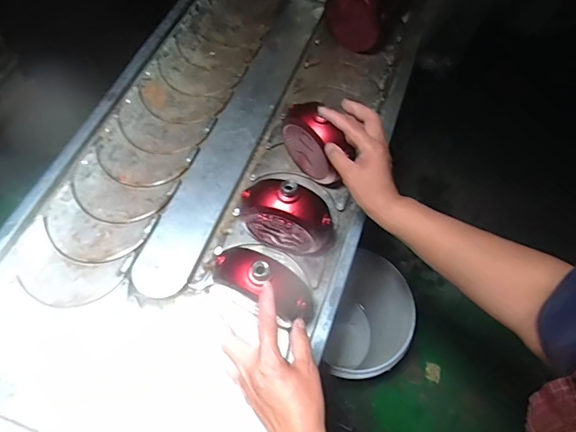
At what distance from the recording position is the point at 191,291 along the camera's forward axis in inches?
25.56

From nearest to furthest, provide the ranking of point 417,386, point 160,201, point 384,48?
point 160,201 < point 384,48 < point 417,386

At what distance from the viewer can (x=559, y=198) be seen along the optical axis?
1114 mm

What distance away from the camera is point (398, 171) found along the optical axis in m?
1.483

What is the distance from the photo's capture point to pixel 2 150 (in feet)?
4.715

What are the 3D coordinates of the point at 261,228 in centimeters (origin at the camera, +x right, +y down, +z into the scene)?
(-4.1, 1.9, 62.9)

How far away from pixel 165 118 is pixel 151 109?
34 millimetres

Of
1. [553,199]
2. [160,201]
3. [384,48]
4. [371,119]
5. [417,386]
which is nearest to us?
[371,119]

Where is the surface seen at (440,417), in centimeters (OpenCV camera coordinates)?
(46.6, 61.6, 125.3)

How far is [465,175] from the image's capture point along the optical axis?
1.309 meters

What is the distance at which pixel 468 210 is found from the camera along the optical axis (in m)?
1.405

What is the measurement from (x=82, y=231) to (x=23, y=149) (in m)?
1.063

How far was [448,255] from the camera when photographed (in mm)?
450

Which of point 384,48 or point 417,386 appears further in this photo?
point 417,386

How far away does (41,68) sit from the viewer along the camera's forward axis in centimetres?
144.9

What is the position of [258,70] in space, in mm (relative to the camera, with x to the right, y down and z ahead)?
(-61, -299, 844)

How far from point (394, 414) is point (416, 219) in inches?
41.36

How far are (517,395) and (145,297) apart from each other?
3.512 feet

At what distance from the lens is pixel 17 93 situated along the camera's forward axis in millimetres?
1425

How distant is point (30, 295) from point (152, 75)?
462mm

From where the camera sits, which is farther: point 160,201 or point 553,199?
point 553,199

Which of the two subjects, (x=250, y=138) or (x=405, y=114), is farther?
(x=405, y=114)

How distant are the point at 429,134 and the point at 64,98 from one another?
1308 millimetres
